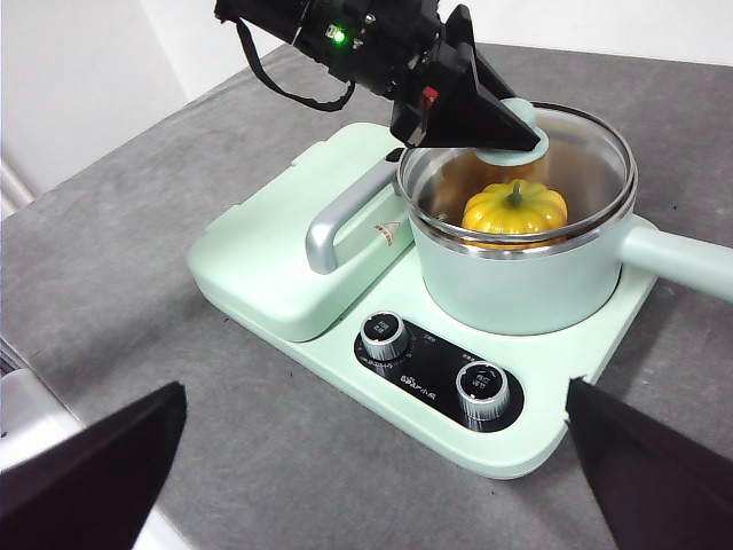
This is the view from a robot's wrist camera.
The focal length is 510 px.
What is the fingertip distance to the pumpkin at (514, 206)? Tell me briefly. Answer: 30.2 cm.
